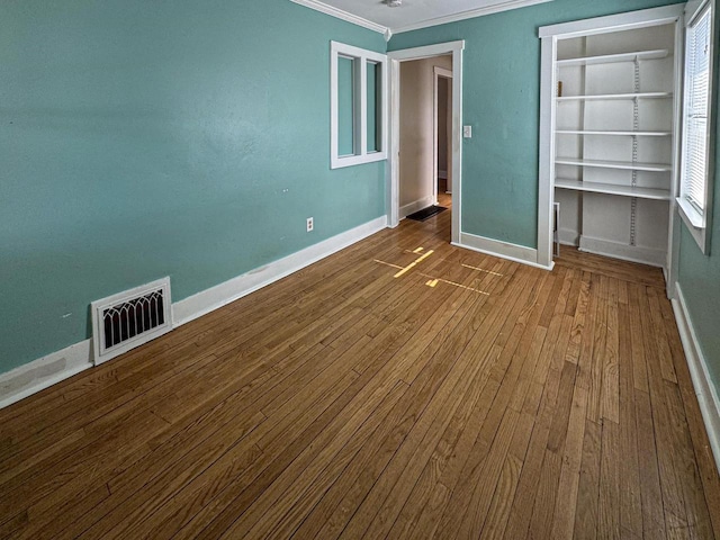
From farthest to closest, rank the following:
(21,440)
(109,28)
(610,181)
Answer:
1. (610,181)
2. (109,28)
3. (21,440)

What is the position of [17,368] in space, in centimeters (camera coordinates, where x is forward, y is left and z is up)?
(225, 178, -51)

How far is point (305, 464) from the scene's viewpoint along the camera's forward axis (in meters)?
1.79

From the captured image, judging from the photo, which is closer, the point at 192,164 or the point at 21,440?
the point at 21,440

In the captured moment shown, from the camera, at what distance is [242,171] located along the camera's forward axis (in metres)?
3.41

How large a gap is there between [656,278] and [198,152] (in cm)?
387

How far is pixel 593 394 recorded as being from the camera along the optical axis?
2.22 m

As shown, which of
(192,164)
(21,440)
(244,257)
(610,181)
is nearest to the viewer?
(21,440)

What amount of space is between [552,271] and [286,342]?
8.51ft

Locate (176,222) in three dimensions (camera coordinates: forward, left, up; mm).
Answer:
(2955, 1254, 326)

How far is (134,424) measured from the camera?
6.71 ft

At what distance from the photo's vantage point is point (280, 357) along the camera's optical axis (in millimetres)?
2633

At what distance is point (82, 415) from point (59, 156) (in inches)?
52.8

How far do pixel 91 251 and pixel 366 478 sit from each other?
6.50ft

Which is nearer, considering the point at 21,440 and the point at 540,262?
the point at 21,440

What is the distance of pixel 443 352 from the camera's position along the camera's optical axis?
2.65m

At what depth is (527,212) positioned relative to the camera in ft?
13.8

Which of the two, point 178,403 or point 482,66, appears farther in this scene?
point 482,66

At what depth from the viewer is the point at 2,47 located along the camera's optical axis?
205cm

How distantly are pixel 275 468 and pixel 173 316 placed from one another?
164 cm

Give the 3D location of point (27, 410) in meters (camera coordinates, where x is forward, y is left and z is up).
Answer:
(2.17, 1.66, -0.70)

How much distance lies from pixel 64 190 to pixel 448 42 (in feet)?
12.4

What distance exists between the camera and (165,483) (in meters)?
1.70
